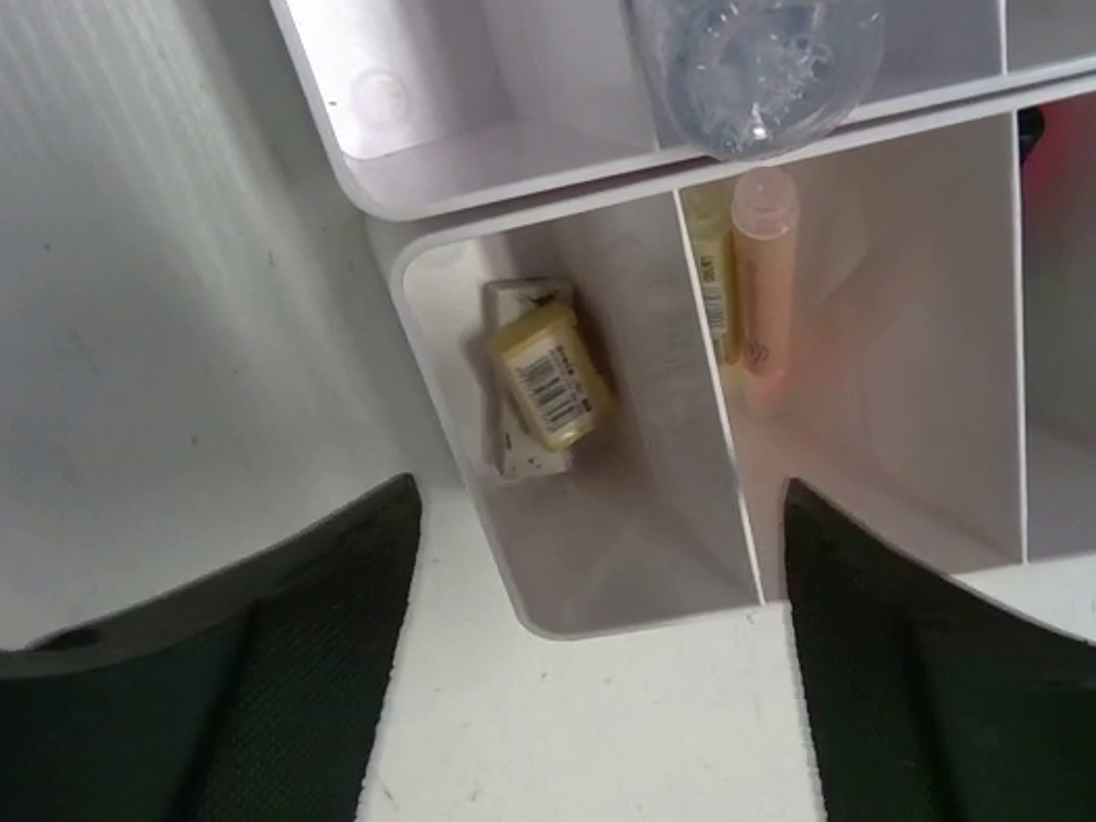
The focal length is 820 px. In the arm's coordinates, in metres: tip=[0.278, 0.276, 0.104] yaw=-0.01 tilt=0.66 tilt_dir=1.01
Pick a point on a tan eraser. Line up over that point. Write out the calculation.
Tan eraser: pixel (539, 375)
Where the gripper would land: (500, 377)
Gap right in the picture: about 0.010 m
Gap up in the picture: about 0.000 m
Picture right, in the arm's axes = (cos(yaw), sin(yaw)) = (cos(-0.01), sin(-0.01)) = (1.000, -0.010)
Picture up, in the arm's axes = (-sin(yaw), cos(yaw)) = (0.010, 1.000)
Move = gap right * picture right + gap up * picture up = 0.010 * (1.000, -0.010) + 0.000 * (0.010, 1.000) = (0.010, 0.000) m
Goal = tip + move = (0.278, 0.276) + (0.010, 0.000) = (0.288, 0.276) m
Length of the move = sqrt(0.010^2 + 0.000^2) = 0.010 m
Lined up to begin with (within 0.02 m)? 0.010 < 0.02, so yes
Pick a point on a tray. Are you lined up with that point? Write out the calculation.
Tray: pixel (728, 475)
Where the gripper would land: (500, 377)
Gap right in the picture: about 0.029 m
Gap up in the picture: about -0.002 m
Picture right, in the arm's axes = (cos(yaw), sin(yaw)) = (cos(-0.01), sin(-0.01)) = (1.000, -0.010)
Picture up, in the arm's axes = (-sin(yaw), cos(yaw)) = (0.010, 1.000)
Move = gap right * picture right + gap up * picture up = 0.029 * (1.000, -0.010) + (-0.002) * (0.010, 1.000) = (0.029, -0.002) m
Goal = tip + move = (0.278, 0.276) + (0.029, -0.002) = (0.307, 0.274) m
Length of the move = sqrt(0.029^2 + (-0.002)^2) = 0.029 m
Lined up (within 0.02 m)? 0.029 >= 0.02, so no
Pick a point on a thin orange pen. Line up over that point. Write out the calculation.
Thin orange pen: pixel (760, 277)
Where the gripper would land: (500, 377)
Gap right in the picture: about 0.036 m
Gap up in the picture: about 0.037 m
Picture right, in the arm's axes = (cos(yaw), sin(yaw)) = (cos(-0.01), sin(-0.01)) = (1.000, -0.010)
Picture up, in the arm's axes = (-sin(yaw), cos(yaw)) = (0.010, 1.000)
Move = gap right * picture right + gap up * picture up = 0.036 * (1.000, -0.010) + 0.037 * (0.010, 1.000) = (0.036, 0.037) m
Goal = tip + move = (0.278, 0.276) + (0.036, 0.037) = (0.314, 0.313) m
Length of the move = sqrt(0.036^2 + 0.037^2) = 0.052 m
Lined up to begin with (within 0.02 m)? 0.052 >= 0.02, so no
